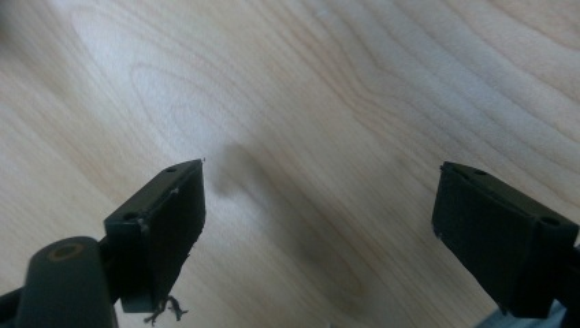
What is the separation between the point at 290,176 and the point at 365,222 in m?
0.035

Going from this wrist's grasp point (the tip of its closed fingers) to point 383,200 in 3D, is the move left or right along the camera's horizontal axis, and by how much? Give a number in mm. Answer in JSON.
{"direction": "right", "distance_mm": 28}

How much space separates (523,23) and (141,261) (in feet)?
0.456

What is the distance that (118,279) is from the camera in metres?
0.062

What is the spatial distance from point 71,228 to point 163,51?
0.085 m

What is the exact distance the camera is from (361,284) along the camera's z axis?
12.3 cm

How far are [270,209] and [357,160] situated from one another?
0.130ft

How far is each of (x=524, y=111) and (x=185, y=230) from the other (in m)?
0.124

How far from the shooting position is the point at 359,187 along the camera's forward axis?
0.116m

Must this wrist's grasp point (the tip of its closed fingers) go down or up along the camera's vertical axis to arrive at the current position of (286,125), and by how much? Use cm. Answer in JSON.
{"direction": "up", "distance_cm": 2.1}

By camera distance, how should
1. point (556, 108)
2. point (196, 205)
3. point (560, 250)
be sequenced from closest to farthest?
1. point (560, 250)
2. point (196, 205)
3. point (556, 108)

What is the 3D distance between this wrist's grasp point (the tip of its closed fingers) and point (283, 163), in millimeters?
13

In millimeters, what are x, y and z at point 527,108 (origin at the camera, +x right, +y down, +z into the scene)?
(87, -20, 108)

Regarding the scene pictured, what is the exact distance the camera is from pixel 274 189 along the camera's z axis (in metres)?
0.118

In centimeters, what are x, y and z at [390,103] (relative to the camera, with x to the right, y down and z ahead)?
(3.8, -2.3, 11.0)

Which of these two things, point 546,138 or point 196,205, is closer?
point 196,205

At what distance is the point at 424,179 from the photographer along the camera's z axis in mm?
115

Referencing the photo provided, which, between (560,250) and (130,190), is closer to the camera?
(560,250)

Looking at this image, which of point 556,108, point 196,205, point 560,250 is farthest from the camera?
point 556,108

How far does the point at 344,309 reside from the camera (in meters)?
0.125

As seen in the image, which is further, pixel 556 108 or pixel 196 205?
pixel 556 108

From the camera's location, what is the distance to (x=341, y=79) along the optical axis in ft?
0.360

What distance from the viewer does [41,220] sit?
126 millimetres

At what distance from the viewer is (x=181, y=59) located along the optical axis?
0.112 meters

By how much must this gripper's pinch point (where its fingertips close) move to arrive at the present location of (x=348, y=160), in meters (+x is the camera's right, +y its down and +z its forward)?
(0.014, -0.008, 0.002)

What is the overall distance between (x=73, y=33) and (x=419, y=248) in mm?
158

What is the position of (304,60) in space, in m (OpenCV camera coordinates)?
(0.005, -0.038, 0.109)
